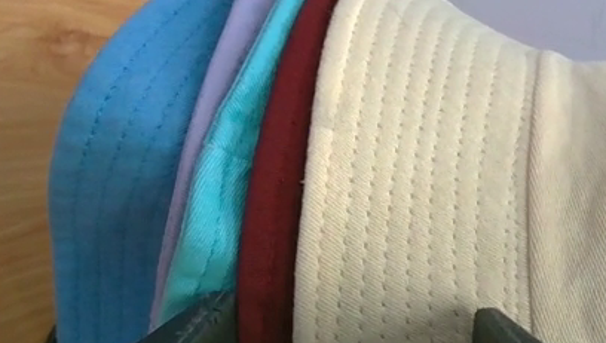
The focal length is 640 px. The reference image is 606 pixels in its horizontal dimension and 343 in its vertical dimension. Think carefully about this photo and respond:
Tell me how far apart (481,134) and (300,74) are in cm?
4.5

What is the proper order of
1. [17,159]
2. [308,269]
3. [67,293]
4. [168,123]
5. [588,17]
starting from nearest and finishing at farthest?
[308,269]
[168,123]
[67,293]
[17,159]
[588,17]

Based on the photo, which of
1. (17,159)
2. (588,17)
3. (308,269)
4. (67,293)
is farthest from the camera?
(588,17)

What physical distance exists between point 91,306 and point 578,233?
12.6 cm

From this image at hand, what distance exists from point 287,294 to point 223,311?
0.014m

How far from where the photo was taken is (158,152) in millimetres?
156

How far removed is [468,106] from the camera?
156mm

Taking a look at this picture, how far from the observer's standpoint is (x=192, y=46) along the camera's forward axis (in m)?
0.168

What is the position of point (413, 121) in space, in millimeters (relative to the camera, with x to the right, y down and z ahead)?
(26, -12, 153)

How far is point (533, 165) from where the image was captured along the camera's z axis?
14.7 centimetres

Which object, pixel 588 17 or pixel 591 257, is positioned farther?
pixel 588 17

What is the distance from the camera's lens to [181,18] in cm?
17.3

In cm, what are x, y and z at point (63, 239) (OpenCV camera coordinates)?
(-6.2, 1.8, 17.2)

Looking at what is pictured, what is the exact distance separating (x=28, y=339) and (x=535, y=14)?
57.5cm

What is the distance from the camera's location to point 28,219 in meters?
0.307

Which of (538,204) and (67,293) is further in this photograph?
(67,293)

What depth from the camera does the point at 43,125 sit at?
33.7 centimetres

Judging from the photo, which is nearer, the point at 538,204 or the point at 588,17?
the point at 538,204

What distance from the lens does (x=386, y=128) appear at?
150 millimetres

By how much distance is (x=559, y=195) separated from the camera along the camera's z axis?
0.145 meters

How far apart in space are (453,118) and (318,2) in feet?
0.148

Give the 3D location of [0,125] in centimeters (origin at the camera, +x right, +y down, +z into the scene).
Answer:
(-14.2, -2.1, 31.8)
